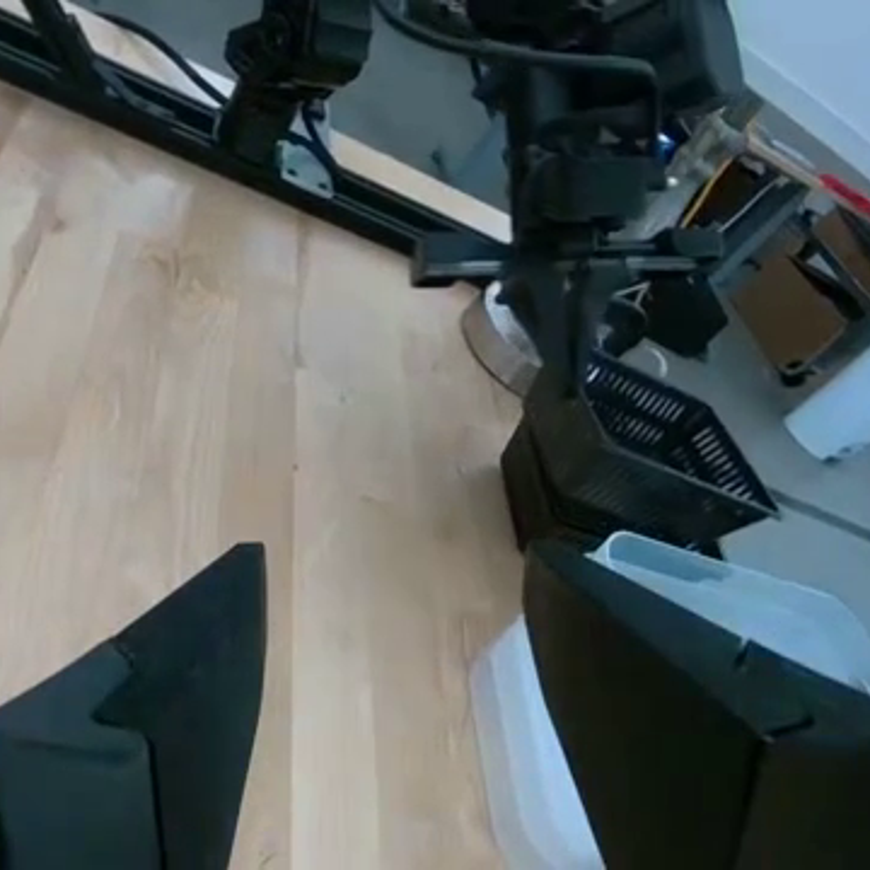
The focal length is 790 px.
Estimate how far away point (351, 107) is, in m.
3.118
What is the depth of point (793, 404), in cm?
321.1
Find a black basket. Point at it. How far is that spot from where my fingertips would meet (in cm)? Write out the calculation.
Where the fingertips would meet: at (394, 572), depth ≈ 10.9 cm
Black basket: at (646, 467), depth ≈ 47.2 cm
Ahead = object depth - fingertip depth = 47.2 - 10.9 = 36.3 cm
Right of the fingertips ≈ 18.7 cm
Down from the fingertips ≈ -0.1 cm
Straight-line distance = √(ahead² + right² + down²) = √(36.3² + 18.7² + (-0.1)²) = 40.8 cm
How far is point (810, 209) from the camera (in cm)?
344.6
